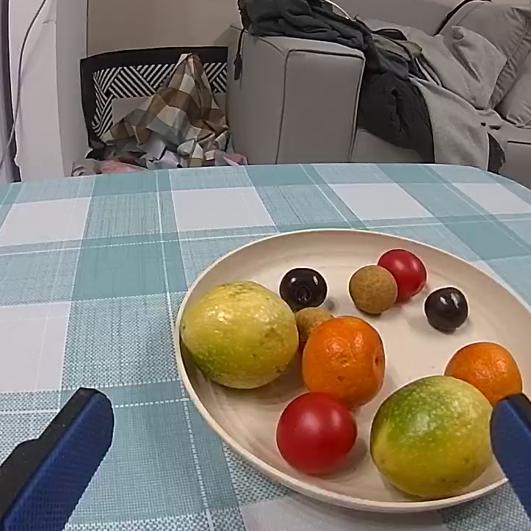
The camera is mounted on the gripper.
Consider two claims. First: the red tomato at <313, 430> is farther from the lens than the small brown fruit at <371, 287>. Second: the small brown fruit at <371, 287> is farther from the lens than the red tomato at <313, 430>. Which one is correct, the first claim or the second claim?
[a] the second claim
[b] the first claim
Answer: a
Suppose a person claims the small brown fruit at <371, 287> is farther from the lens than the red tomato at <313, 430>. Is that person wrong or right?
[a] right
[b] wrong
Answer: a
